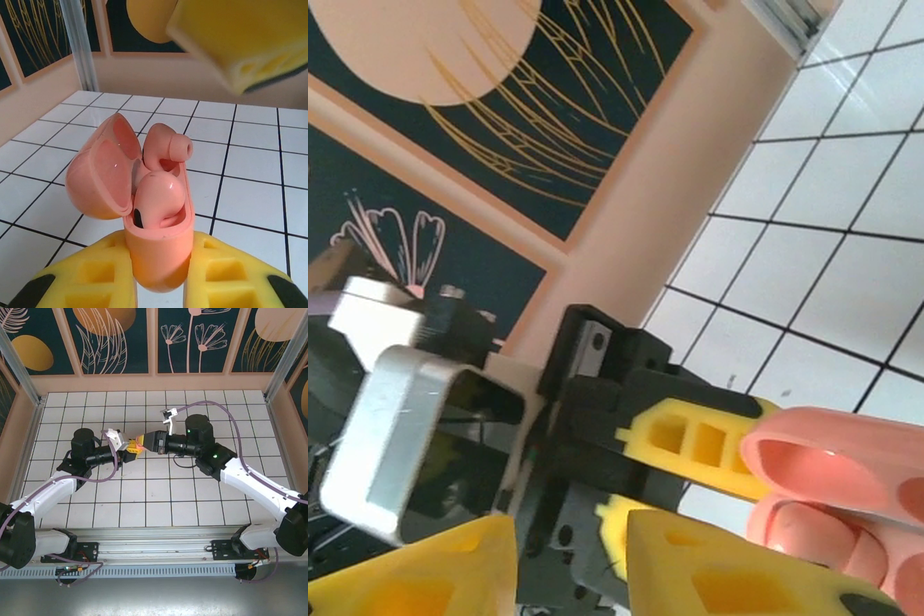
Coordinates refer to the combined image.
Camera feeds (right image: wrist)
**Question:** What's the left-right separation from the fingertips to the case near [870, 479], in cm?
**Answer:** right by 5.6 centimetres

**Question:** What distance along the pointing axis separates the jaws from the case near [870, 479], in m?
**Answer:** ~0.010 metres

